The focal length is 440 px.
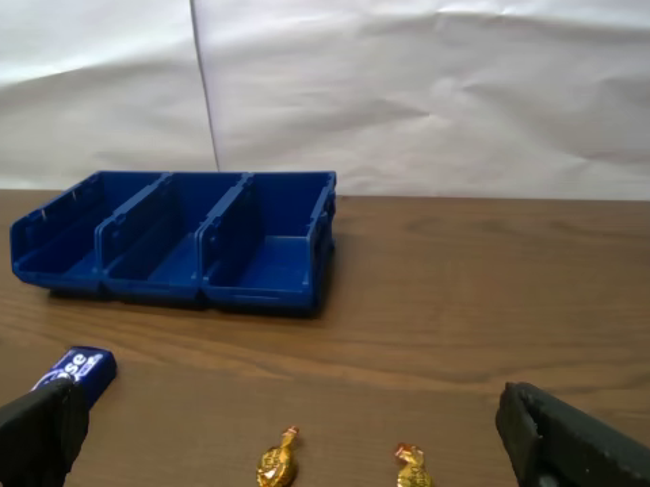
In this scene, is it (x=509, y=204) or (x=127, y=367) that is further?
(x=509, y=204)

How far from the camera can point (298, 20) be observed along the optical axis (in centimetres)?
50.6

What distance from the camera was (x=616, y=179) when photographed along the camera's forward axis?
0.558m

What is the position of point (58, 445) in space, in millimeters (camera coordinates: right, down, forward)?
(-53, 40, 83)

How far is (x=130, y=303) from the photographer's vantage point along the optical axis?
418 mm

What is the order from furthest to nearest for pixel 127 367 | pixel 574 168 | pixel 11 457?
pixel 574 168 → pixel 127 367 → pixel 11 457

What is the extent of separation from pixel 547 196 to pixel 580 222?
0.058m

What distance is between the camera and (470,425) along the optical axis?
289mm

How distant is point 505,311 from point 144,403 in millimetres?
301

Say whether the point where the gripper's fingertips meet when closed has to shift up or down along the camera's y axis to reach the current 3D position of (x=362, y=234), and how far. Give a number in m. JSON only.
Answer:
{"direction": "up", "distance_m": 0.042}

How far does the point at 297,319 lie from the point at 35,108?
0.543 metres

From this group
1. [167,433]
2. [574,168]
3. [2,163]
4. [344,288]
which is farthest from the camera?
[2,163]

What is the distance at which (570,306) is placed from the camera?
39.4 cm

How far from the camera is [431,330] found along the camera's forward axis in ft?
1.215

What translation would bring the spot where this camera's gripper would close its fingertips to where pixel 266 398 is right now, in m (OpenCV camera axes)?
(-0.036, 0.079, 0.214)

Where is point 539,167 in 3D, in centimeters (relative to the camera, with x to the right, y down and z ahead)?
(25.6, -9.2, 54.8)

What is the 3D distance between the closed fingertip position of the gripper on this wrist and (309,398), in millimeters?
227

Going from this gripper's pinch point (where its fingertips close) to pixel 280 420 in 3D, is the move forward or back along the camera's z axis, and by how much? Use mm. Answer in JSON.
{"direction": "forward", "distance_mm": 197}

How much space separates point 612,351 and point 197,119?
520mm

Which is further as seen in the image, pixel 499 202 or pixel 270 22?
pixel 499 202

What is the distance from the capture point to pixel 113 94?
59.3 centimetres

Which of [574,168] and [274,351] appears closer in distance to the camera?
[274,351]

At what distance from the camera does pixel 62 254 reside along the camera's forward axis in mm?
454

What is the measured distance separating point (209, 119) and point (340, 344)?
0.372m

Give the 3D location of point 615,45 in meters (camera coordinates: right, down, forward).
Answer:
(0.306, -0.210, 0.488)

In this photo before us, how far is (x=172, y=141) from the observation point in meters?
0.609

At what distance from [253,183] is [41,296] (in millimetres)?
249
